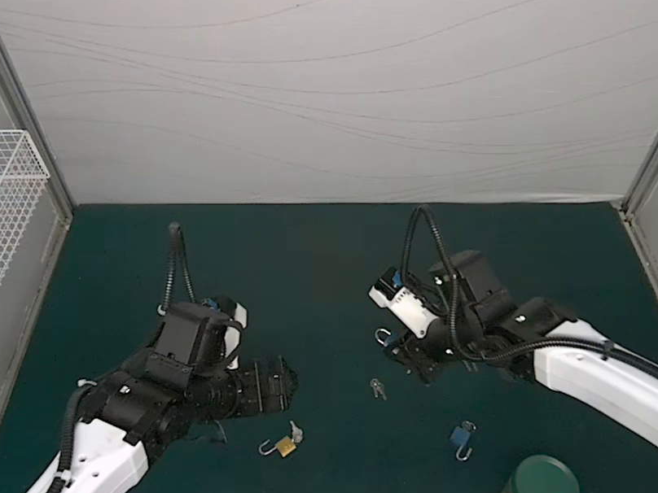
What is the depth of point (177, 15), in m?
0.951
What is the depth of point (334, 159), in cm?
118.0
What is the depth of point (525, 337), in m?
0.604
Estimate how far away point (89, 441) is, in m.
0.508
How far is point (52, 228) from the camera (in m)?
1.230
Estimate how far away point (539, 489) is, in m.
0.764
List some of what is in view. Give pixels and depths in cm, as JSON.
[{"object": "small blue padlock", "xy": [461, 434], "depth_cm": 92.3}, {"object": "brass padlock with key", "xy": [286, 447], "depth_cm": 90.1}]
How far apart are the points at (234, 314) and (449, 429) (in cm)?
40.6
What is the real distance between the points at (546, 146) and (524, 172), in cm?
7.0
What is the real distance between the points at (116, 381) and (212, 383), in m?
0.121
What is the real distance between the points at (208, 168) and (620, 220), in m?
0.861
